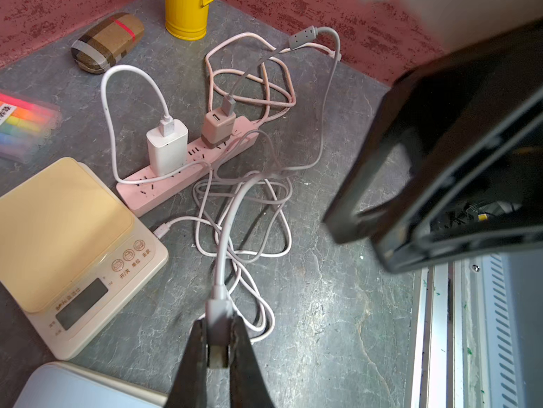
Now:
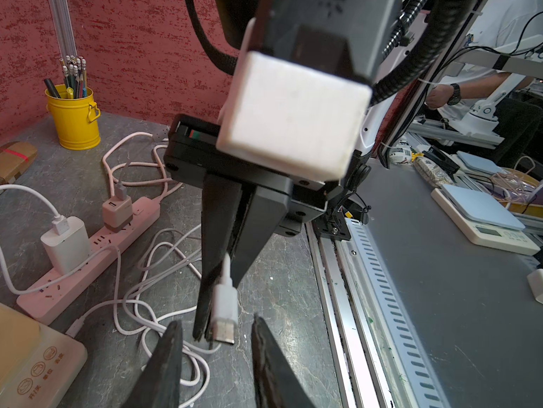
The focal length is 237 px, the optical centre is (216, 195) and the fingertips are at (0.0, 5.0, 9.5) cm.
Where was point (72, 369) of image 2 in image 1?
[155, 267]
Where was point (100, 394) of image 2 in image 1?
[174, 296]
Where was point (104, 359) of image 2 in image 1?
[181, 268]
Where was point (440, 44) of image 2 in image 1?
out of view
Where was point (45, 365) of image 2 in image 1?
[135, 255]
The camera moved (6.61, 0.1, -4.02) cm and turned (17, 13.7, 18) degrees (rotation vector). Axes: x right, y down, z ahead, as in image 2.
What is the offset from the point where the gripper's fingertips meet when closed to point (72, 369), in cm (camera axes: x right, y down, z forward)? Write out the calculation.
Match in image 1: (155, 267)
Lens distortion: small
Without the rotation = (155, 267) rotated by (-17, -13.7, -18) degrees = (119, 397)
Disparity in x = 119 - 72 = 47 px
Pixels from centre = 119 - 216 = -97 px
Depth = (focal length * move right - pixels from centre * move ahead) / disparity = (237 * 6.61 - (-97) * (-4.02)) / 47 = (1566.57 - 389.94) / 47 = 1176.63 / 47 = 25.0 cm
Right of the camera ~ -15.1 cm
Down from the camera ~ 17.2 cm
From the fingertips = (right, down, depth) - fingertips = (-15.1, 17.2, 25.0) - (0.0, 5.0, 9.5) = (-15.1, 12.2, 15.5) cm
Would the fingertips close on that exact spot? no
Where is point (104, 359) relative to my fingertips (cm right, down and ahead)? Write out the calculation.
Match in image 1: (181, 268)
Lens distortion: small
Without the rotation = (181, 268) rotated by (-17, -13.7, -18) degrees = (153, 382)
Disparity in x = 153 - 104 = 49 px
Pixels from centre = 153 - 216 = -63 px
Depth = (focal length * move right - pixels from centre * move ahead) / disparity = (237 * 6.61 - (-63) * (-4.02)) / 49 = (1566.57 - 253.26) / 49 = 1313.31 / 49 = 26.8 cm
Right of the camera ~ -12.7 cm
Down from the camera ~ 17.3 cm
From the fingertips = (right, down, depth) - fingertips = (-12.7, 17.3, 26.8) - (0.0, 5.0, 9.5) = (-12.7, 12.3, 17.3) cm
Would the fingertips close on that exact spot? no
